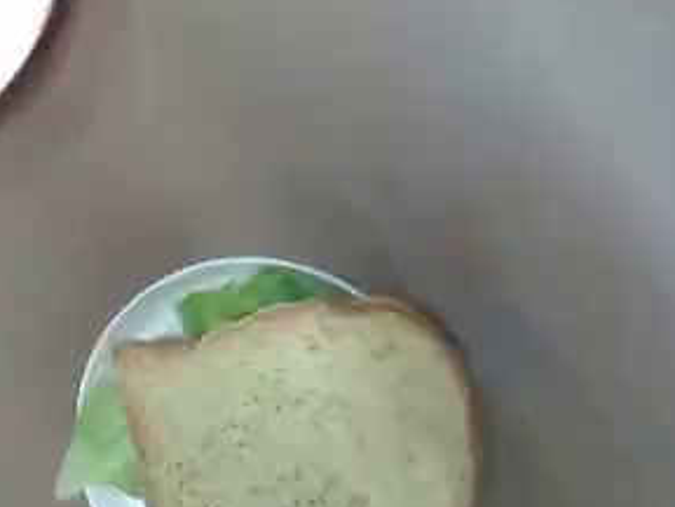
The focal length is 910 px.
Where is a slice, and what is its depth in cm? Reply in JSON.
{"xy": [303, 435], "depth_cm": 35.8}
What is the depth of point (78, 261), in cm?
45.1
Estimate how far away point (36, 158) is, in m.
0.447
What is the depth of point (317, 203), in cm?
41.3
